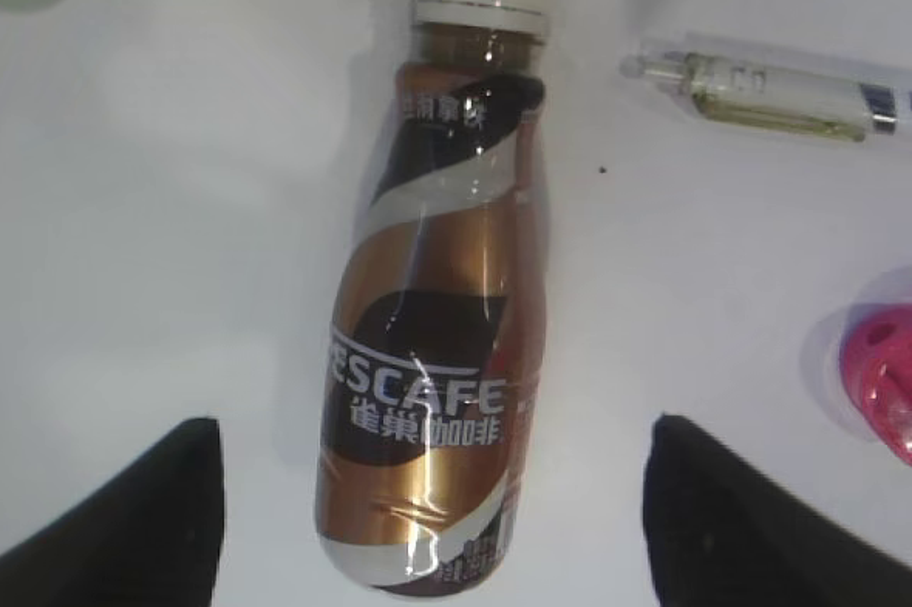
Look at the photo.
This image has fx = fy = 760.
* **gripper tip distance to the pink sharpener seen at (875, 354):** 0.15 m
